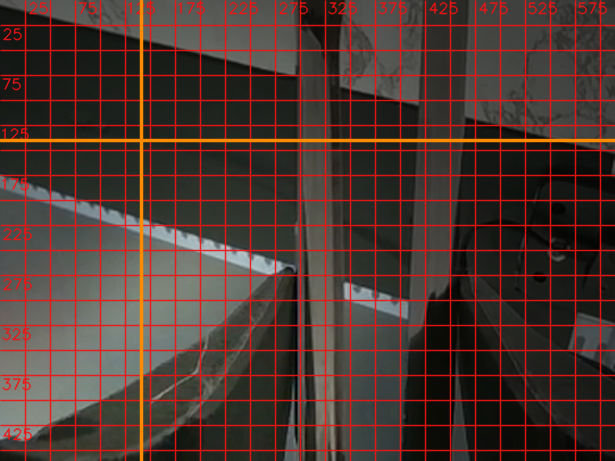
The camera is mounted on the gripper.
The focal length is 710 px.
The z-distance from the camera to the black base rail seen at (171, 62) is 35.7 cm.
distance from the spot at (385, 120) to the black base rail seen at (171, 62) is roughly 11.4 cm
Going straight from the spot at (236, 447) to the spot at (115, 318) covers 44.0 cm.
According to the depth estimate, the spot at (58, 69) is 39.4 cm from the camera.
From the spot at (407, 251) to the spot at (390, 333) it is 6.3 cm.
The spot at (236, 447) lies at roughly 8.9 cm from the camera.
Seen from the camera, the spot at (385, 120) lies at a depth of 32.2 cm.
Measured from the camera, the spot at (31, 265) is 51.7 cm away.
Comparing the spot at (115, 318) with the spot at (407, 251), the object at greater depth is the spot at (115, 318).
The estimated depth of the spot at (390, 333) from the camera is 40.2 cm.
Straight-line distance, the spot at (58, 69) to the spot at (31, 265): 17.6 cm.
